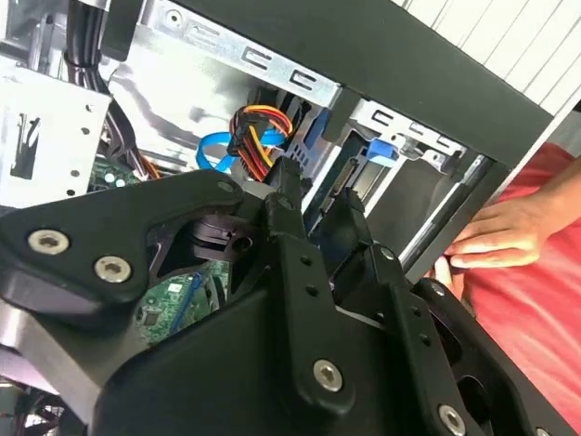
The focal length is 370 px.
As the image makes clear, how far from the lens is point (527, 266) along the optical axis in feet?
2.051

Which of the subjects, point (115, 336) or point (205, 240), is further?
point (205, 240)

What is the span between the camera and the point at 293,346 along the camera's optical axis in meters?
0.065

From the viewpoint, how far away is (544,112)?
0.204 metres

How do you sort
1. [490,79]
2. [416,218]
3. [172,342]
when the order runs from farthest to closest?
1. [416,218]
2. [490,79]
3. [172,342]

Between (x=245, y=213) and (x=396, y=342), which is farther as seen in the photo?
(x=245, y=213)

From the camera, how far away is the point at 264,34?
0.138 meters

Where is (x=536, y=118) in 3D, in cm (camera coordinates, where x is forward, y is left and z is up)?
(20.4, -13.8, 5.6)

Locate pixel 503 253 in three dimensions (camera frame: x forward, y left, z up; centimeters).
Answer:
(47.2, -27.4, -4.5)

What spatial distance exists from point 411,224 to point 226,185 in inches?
6.98

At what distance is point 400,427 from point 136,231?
0.064 m

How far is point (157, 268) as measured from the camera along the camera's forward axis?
9.4 cm

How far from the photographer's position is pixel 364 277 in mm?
115

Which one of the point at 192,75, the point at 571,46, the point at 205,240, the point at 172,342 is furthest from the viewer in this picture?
the point at 571,46

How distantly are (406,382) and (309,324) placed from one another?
23mm

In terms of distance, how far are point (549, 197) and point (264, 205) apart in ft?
1.756

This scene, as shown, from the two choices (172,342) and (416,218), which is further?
(416,218)

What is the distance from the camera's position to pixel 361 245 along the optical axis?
12.7 cm

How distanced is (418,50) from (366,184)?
0.082 metres

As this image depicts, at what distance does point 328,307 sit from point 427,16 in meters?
0.345

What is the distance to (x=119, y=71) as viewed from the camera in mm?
281

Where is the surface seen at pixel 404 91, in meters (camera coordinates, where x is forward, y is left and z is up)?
(0.169, -0.053, 0.058)

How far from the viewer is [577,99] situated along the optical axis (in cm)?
45.5
